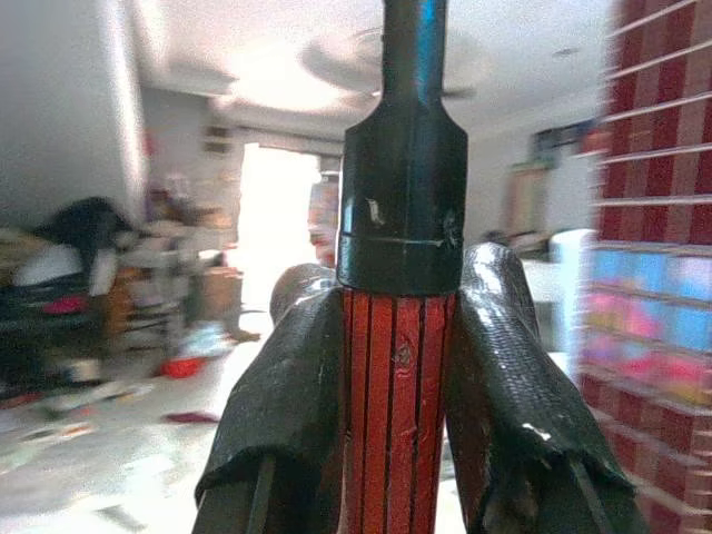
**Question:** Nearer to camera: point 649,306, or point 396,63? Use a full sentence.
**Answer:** Point 649,306 and point 396,63 differ in depth, and the closer of them is point 396,63.

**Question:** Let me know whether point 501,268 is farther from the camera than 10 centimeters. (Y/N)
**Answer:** N.

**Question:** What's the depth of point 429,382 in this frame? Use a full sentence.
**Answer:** Point 429,382 sits 8.1 centimeters from the camera.

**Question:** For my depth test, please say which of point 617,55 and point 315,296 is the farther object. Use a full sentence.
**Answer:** Comparing point 315,296 and point 617,55, the more distant object is point 617,55.

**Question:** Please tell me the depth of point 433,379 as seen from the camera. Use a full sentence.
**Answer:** The camera's distance to point 433,379 comes out to 8.1 centimeters.

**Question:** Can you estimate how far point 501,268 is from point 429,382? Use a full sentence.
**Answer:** As the crow flies, point 429,382 to point 501,268 is 2.5 centimeters.

